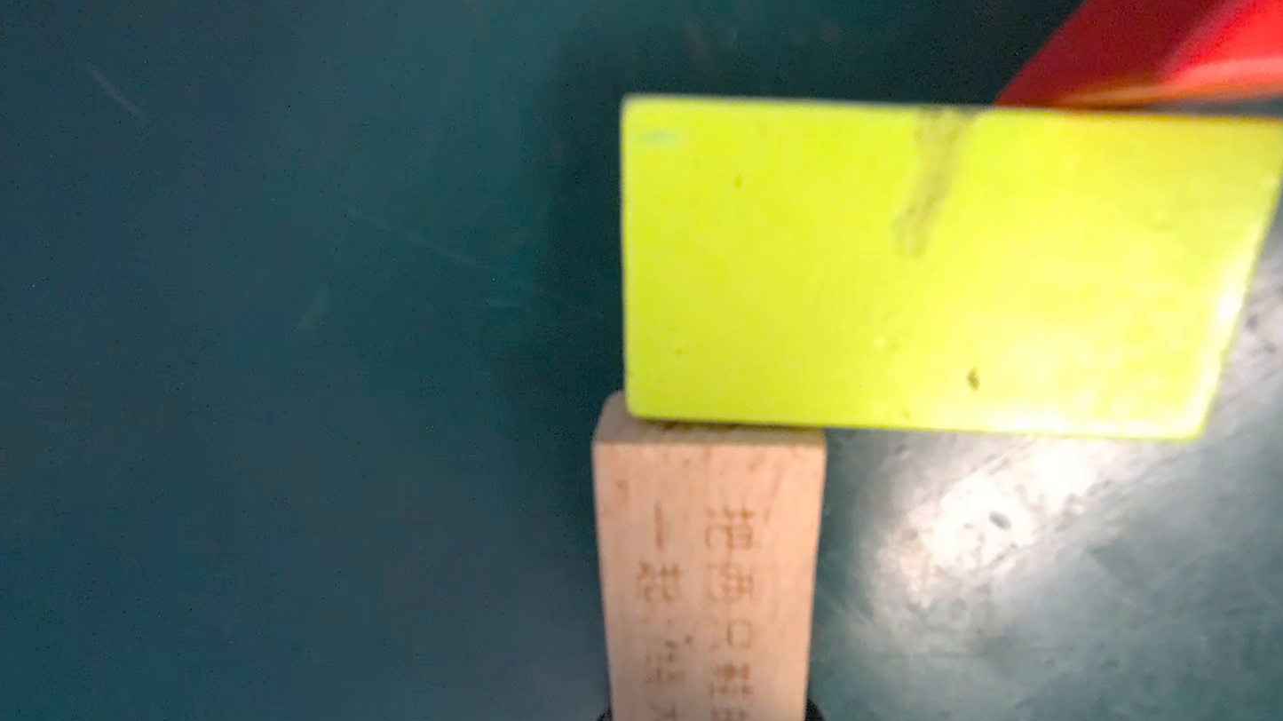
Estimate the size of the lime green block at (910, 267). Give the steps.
Physical size ≈ 6.0 cm
Edge pixels: (623, 257), (1247, 279)
Size in pixels = √((1247 − 623)² + (279 − 257)²) = 624 px
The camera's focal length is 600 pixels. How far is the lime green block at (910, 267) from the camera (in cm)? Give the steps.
Distance from the camera = focal length × physical size ÷ size in pixels = 600 × 6.0 ÷ 624 = 5.8 cm
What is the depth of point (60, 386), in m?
0.082
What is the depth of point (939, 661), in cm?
8.9
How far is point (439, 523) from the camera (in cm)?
8.5
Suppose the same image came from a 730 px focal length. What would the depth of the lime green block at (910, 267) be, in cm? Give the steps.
Distance from the camera = focal length × physical size ÷ size in pixels = 730 × 6.0 ÷ 624 = 7.0 cm
